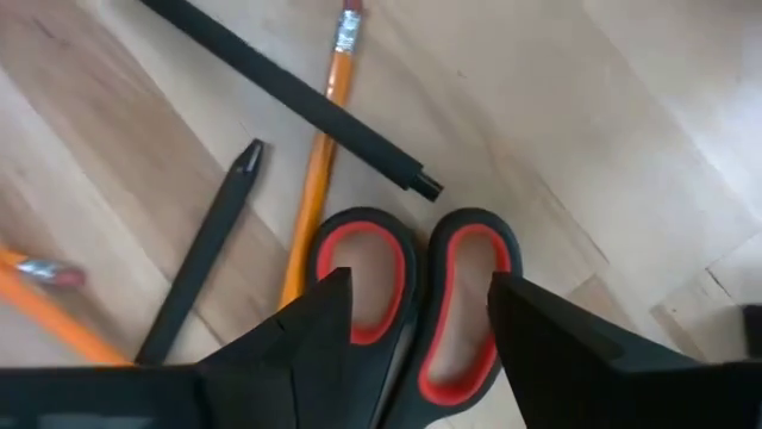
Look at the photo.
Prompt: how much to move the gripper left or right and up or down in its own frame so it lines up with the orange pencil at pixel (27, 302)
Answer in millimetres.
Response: Go 141 millimetres to the left and 22 millimetres down.

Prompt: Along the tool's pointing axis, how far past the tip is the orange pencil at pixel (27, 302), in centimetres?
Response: 2.1 centimetres in the pointing direction.

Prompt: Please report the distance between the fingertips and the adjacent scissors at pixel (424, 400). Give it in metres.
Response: 0.051 metres from the fingertips.

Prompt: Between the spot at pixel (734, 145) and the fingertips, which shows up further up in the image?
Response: In the image, the spot at pixel (734, 145) appears further up.

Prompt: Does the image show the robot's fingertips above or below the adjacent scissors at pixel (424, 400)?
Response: In the image, the robot's fingertips are above the adjacent scissors at pixel (424, 400).

